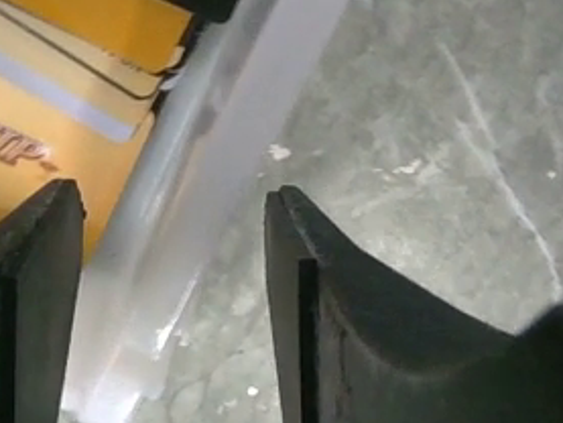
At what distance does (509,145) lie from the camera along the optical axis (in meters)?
0.22

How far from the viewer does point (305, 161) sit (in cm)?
22.2

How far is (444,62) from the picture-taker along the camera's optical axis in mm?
211

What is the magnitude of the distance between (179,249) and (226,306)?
0.09 meters

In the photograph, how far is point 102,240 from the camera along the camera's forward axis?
0.22m

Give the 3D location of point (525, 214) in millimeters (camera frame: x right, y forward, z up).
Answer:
(67, 230, 0)

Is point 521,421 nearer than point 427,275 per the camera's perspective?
Yes

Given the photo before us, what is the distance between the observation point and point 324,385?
106 millimetres

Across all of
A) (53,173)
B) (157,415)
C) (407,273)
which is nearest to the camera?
(53,173)

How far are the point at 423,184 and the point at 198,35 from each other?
0.249ft

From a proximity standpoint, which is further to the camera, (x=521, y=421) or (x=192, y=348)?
(x=192, y=348)

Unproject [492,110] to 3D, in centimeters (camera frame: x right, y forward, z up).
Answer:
(5.6, 21.7, 2.7)

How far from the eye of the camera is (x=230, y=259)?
0.773ft

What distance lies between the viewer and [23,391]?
0.383ft

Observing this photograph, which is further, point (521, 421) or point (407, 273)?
point (407, 273)

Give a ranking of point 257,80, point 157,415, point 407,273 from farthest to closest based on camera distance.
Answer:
1. point 157,415
2. point 407,273
3. point 257,80

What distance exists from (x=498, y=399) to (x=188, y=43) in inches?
6.23

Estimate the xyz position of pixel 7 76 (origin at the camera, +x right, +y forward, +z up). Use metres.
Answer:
(-0.072, 0.200, 0.035)

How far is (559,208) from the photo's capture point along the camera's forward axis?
22.9 cm

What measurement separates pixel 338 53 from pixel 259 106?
7.0 centimetres

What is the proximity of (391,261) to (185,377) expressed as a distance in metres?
0.07

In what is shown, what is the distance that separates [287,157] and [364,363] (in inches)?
5.75

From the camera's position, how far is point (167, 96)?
0.20m
